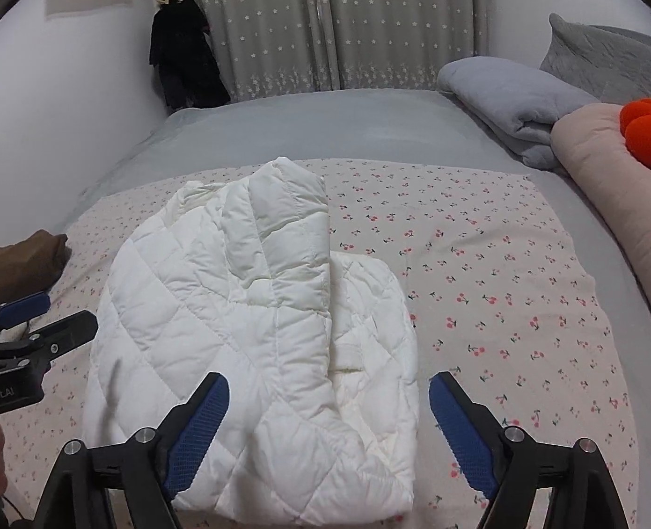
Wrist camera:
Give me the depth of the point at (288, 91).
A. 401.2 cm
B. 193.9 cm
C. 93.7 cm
B
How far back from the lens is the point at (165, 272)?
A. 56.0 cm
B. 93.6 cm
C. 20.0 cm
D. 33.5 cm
C
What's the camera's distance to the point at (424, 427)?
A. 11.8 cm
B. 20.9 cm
B
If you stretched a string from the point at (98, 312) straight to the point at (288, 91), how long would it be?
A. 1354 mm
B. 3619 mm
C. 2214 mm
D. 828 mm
C
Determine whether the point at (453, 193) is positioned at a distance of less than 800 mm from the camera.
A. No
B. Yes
B
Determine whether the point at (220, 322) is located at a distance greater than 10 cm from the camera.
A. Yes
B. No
A
